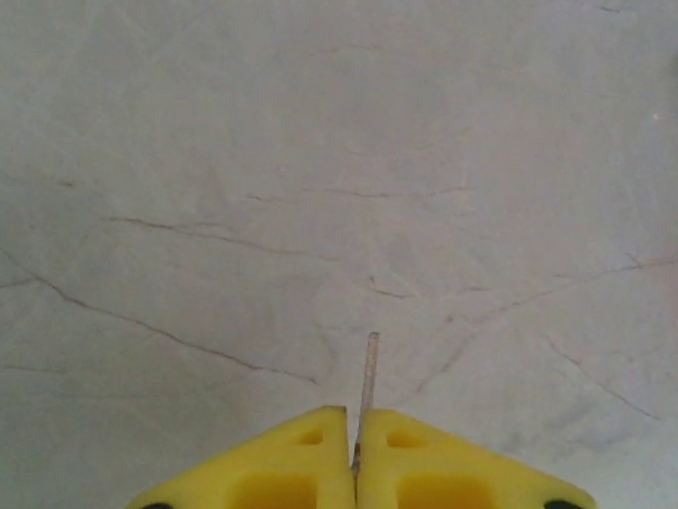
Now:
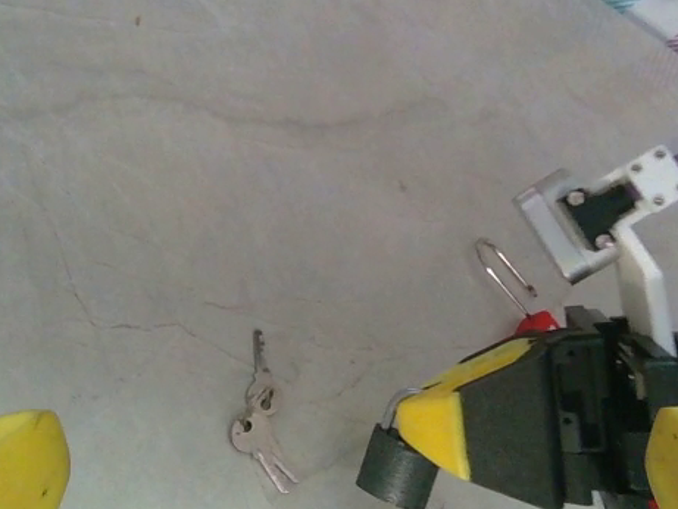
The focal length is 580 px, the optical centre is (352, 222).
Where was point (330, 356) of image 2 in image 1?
[406, 313]
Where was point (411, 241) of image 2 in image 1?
[576, 53]
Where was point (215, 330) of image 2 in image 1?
[140, 285]
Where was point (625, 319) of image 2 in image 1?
out of view
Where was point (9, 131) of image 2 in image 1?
out of view
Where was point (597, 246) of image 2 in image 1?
out of view
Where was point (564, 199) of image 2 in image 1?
moved
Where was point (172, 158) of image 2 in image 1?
out of view
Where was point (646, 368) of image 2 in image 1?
out of view
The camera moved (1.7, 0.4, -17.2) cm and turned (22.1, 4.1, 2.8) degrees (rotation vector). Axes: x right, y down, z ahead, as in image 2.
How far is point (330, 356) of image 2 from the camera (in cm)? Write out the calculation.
In image 1: (406, 313)
Lens distortion: small
Without the rotation = (406, 313) rotated by (-22.1, -4.1, -2.8) degrees = (380, 567)
Parallax in y = 567 − 356 = 211 px
Pixels from centre = 567 − 222 = 345 px
Depth = (focal length × move down − pixels from centre × move ahead) ÷ parallax = (580 × 0.4 − 345 × (-17.2)) ÷ 211 = (232 − (-5934)) ÷ 211 = 6166 ÷ 211 = 29.2 cm
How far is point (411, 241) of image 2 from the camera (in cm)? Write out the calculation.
In image 1: (576, 53)
Lens distortion: small
Without the rotation = (576, 53) rotated by (-22.1, -4.1, -2.8) degrees = (519, 274)
Parallax in x = 519 − 411 = 108 px
Pixels from centre = 519 − 352 = 167 px
Depth = (focal length × move right − pixels from centre × move ahead) ÷ parallax = (580 × 1.7 − 167 × (-17.2)) ÷ 108 = (986 − (-2872.4)) ÷ 108 = 3858.4 ÷ 108 = 35.7 cm
